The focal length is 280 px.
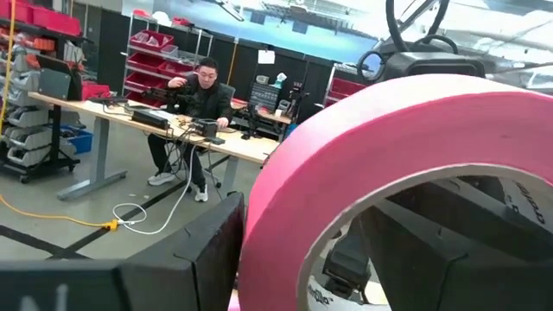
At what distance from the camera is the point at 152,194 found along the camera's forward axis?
277.1cm

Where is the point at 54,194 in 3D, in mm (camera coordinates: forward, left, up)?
(2351, 1909, -311)

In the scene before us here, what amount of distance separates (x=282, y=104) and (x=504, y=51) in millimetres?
3367

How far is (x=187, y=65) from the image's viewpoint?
16.143ft

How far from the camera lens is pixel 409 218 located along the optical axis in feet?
0.264

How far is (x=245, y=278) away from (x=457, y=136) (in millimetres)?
68

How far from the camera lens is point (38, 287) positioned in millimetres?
34

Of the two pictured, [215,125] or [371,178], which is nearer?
[371,178]

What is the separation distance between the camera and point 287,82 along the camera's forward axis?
4.960 meters

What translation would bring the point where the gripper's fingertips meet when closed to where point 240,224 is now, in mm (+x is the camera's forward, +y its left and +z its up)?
(-12, 23, -4)

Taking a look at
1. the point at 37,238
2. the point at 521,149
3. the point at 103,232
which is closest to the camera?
the point at 521,149

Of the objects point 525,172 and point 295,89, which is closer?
point 525,172

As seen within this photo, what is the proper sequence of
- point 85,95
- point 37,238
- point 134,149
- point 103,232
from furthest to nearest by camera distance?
point 134,149 > point 85,95 > point 103,232 > point 37,238

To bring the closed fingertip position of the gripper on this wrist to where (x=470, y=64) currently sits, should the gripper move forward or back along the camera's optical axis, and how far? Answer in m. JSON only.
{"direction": "forward", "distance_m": 0.069}

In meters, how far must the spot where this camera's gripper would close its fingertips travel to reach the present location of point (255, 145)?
2.159

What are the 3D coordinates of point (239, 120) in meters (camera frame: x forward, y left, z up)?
(2.723, 0.378, 0.367)

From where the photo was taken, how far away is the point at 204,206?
2.825 meters

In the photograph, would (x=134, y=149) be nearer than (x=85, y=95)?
No

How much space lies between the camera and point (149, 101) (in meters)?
2.747

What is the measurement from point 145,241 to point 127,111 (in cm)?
102.0

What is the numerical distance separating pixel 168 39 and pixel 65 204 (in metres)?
3.679

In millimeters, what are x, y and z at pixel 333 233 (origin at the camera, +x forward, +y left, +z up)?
(76, -15, -21)

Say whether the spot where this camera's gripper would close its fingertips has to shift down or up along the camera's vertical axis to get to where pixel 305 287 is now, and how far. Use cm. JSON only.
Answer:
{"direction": "down", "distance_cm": 1.9}

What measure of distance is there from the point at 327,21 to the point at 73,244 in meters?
4.637

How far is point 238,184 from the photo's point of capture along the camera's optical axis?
334.9cm

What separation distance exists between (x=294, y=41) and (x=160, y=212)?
371.0 cm

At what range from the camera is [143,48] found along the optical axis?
495.1 cm
